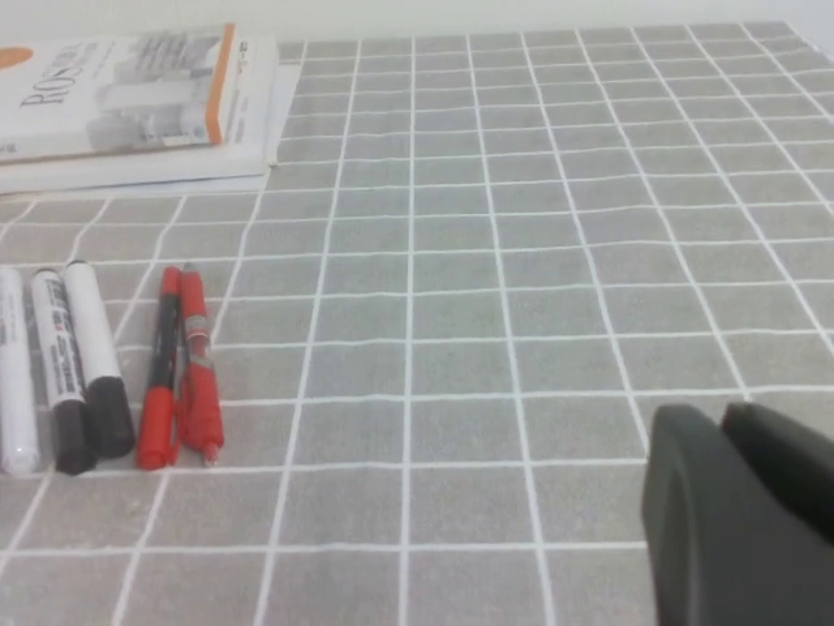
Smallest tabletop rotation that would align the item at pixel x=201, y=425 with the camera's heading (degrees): 14 deg
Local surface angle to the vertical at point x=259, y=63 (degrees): 71 deg
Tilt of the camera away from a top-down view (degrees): 53 deg
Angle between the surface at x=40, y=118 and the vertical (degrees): 88 deg
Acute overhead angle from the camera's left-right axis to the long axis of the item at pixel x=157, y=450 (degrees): 80 deg
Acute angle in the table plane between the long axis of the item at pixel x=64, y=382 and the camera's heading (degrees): 23 deg
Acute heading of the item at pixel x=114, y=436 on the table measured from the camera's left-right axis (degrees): 66 deg
